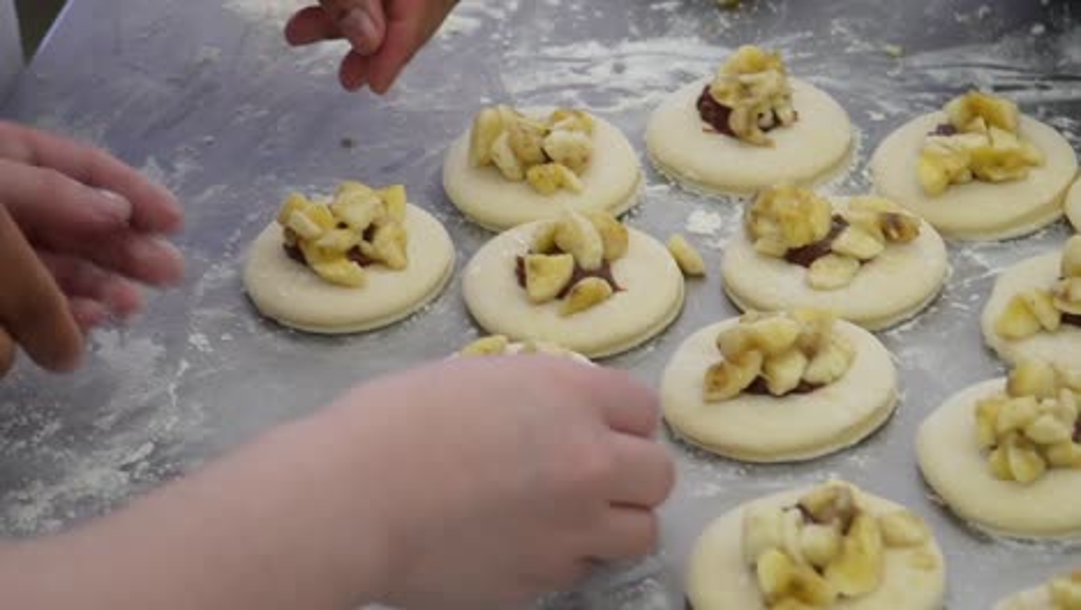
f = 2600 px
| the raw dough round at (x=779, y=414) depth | 899 millimetres |
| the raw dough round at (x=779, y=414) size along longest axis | 80 millimetres |
